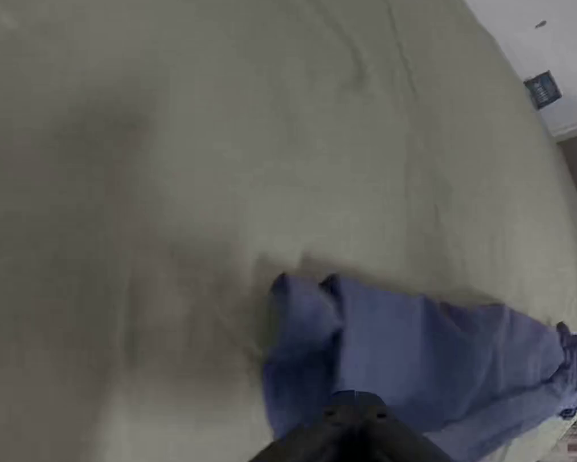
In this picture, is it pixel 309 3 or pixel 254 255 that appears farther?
pixel 309 3

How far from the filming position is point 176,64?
144 millimetres

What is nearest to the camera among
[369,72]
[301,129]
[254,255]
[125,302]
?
[125,302]

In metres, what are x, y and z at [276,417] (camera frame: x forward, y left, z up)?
(0.126, 0.008, -0.080)

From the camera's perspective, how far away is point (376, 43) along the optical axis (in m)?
0.260

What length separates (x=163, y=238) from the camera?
0.407 feet

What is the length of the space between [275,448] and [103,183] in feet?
0.362

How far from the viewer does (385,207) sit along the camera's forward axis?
0.666 ft

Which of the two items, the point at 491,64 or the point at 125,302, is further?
the point at 491,64

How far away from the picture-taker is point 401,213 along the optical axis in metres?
0.210

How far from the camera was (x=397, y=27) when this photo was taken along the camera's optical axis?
0.995ft

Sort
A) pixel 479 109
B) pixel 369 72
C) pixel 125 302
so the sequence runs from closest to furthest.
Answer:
pixel 125 302 → pixel 369 72 → pixel 479 109

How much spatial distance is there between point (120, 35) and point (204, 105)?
2.36 inches

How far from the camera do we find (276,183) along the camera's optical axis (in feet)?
0.526

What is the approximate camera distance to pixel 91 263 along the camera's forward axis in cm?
10.6

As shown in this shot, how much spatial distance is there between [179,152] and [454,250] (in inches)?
8.54

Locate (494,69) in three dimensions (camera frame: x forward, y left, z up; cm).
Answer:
(60.2, -46.3, 40.4)

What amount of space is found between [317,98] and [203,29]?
81mm

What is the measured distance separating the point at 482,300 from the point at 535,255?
0.254 m

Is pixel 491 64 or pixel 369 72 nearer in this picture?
pixel 369 72

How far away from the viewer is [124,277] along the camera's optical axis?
11.2 cm

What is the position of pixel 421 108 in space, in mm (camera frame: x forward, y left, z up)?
(274, -119, 118)

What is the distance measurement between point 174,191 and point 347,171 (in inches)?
4.05
